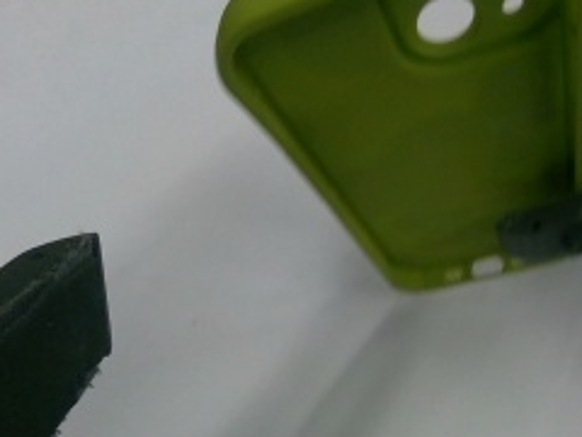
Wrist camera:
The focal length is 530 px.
(1) Give the pixel coordinates of a green case. Format: JSON
Solution: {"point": [435, 98]}
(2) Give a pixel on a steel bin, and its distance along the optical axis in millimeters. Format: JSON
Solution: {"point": null, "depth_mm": null}
(3) Say which is nearer to the lens: the surface at (x=331, y=112) or the surface at (x=238, y=110). Format: JSON
Solution: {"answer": "surface at (x=331, y=112)"}
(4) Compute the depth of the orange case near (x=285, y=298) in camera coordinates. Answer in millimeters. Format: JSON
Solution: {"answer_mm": null}
(5) Is the camera closer to the surface at (x=129, y=23) than to the surface at (x=411, y=302)? Format: JSON
Solution: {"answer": false}
